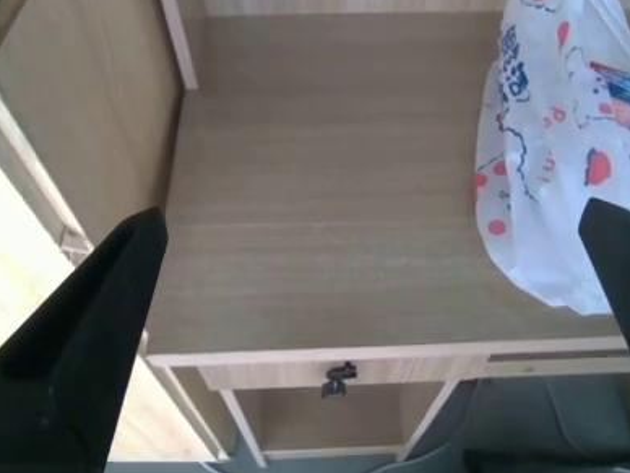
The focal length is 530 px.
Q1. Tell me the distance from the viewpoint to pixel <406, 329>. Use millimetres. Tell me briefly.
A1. I'd say 469 millimetres.

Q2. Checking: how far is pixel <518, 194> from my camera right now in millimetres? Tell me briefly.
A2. It's roughly 487 millimetres from the lens.

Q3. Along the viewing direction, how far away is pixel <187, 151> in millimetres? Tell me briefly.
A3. The depth is 584 millimetres.

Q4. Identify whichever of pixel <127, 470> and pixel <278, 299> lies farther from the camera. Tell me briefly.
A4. Farther: pixel <127, 470>

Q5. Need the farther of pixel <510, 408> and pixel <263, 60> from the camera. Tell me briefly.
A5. Pixel <510, 408> lies farther out.

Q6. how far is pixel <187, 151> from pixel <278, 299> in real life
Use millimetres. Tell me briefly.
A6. Close to 206 millimetres.

